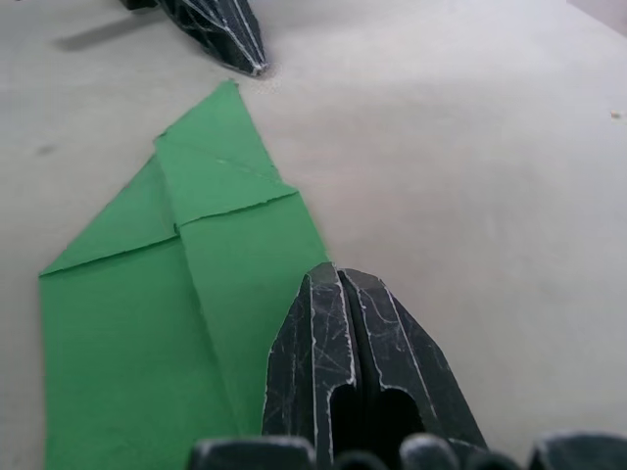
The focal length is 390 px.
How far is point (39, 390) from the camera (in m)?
0.080
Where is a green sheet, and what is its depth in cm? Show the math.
Position in the image: (167, 301)
Endpoints: (40, 281), (304, 272)
Apparent size = √((304 - 40)² + (281 - 272)²) = 264 px
True size ≈ 6.7 cm
Depth = focal length · true size / apparent size = 390 · 6.7 / 264 = 9.9 cm
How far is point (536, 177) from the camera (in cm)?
12.2
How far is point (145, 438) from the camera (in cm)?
7.8
